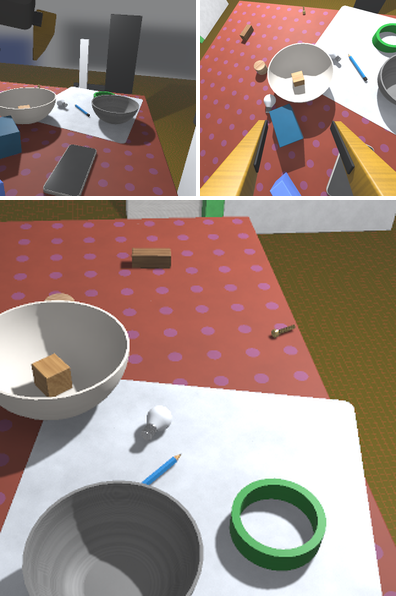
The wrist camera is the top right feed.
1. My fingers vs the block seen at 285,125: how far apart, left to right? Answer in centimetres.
Left 2.0 cm.
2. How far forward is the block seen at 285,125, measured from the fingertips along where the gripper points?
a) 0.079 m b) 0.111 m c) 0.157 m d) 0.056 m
b
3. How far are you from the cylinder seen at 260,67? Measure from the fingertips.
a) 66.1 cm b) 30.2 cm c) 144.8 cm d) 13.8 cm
b
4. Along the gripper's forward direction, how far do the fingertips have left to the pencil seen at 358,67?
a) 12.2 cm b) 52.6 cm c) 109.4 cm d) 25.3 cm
d
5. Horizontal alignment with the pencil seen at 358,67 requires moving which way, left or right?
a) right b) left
a
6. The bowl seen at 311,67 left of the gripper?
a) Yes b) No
b
